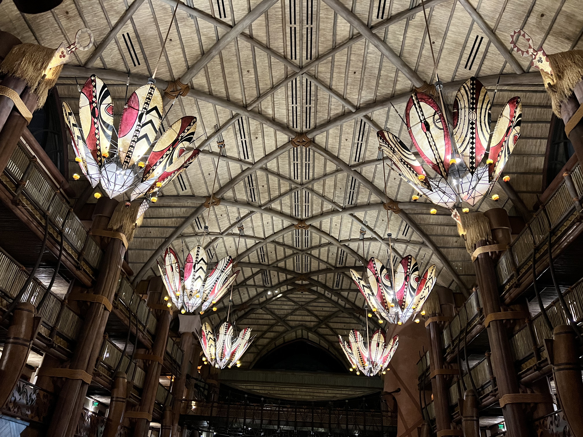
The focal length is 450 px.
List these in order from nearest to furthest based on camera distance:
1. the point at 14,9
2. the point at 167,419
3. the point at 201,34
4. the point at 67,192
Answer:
the point at 14,9
the point at 201,34
the point at 67,192
the point at 167,419

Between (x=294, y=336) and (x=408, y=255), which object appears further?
(x=294, y=336)

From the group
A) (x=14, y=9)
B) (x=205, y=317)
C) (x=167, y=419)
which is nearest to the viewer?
(x=14, y=9)

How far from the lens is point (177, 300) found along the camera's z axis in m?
15.6

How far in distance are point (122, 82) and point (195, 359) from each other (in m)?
21.4

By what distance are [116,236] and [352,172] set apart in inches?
412

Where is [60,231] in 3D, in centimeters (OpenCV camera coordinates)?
(-763, 42, 1488)

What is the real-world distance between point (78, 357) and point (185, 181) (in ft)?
29.9

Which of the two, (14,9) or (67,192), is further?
(67,192)

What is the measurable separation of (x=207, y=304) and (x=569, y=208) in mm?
11724

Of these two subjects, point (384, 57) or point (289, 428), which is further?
point (289, 428)

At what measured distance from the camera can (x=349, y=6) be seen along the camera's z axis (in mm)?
14836

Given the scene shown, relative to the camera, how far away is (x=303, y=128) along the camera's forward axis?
1959cm

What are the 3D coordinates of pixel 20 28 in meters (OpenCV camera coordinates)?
(-7.66, -5.37, 12.73)

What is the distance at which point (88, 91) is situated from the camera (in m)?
10.2

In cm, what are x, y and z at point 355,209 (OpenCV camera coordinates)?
(322, -47, 2259)

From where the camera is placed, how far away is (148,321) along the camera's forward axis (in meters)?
23.0

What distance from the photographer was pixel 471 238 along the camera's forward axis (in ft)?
58.4

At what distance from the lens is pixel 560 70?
11.0m

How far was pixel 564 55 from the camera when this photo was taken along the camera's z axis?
11070 millimetres

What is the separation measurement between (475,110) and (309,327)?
3073 centimetres

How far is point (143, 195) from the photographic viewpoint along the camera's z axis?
1130cm

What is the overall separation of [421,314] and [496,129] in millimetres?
12048
